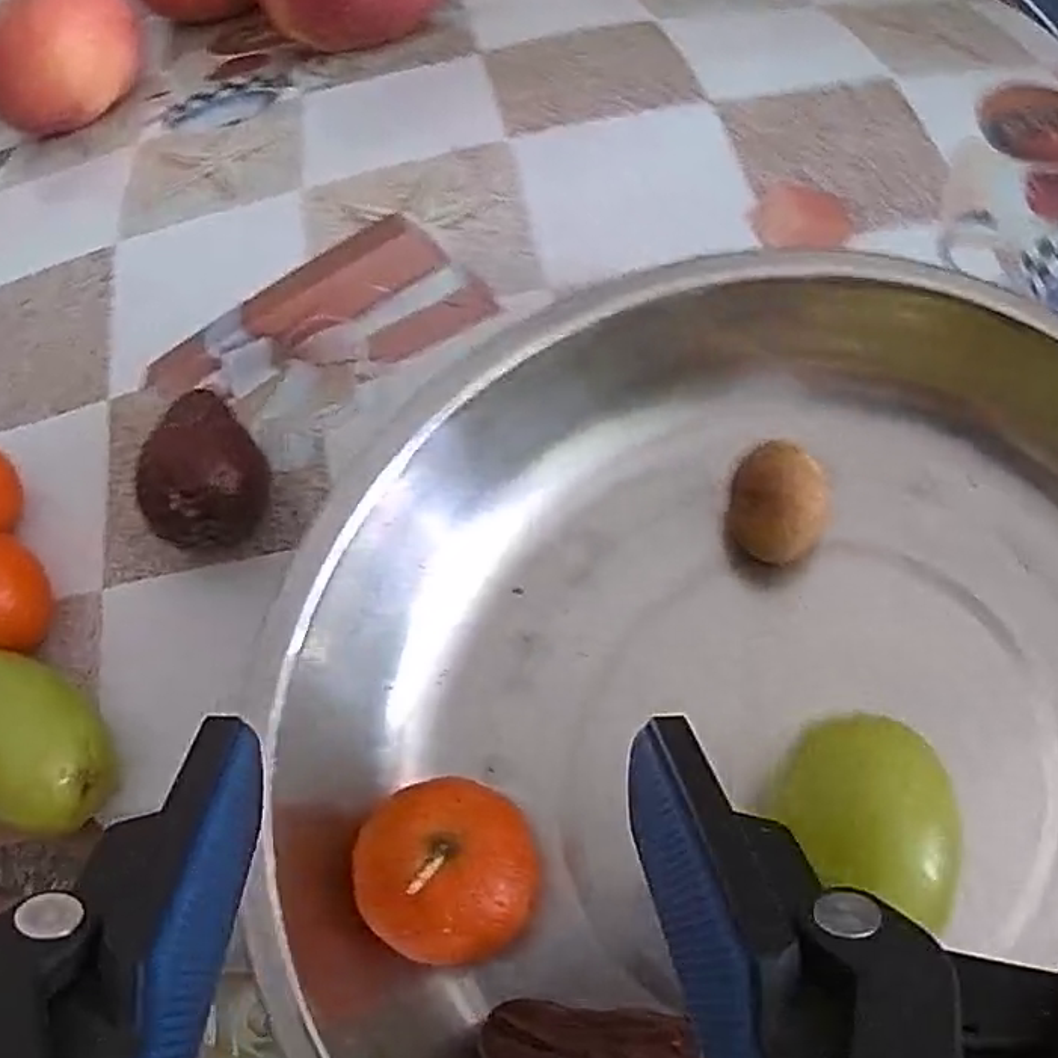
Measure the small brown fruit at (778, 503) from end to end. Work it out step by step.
Real size ≈ 2.8 cm
Edges: (770, 564), (788, 440)
Apparent size = √((788 − 770)² + (564 − 440)²) = 125 px
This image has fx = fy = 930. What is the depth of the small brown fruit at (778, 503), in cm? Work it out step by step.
Depth = focal length × real size ÷ apparent size = 930 × 2.8 ÷ 125 = 20.8 cm
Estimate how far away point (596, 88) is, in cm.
28.6
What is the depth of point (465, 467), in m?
0.211
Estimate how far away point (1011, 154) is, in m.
0.241
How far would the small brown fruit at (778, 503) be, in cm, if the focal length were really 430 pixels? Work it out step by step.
Depth = focal length × real size ÷ apparent size = 430 × 2.8 ÷ 125 = 9.6 cm
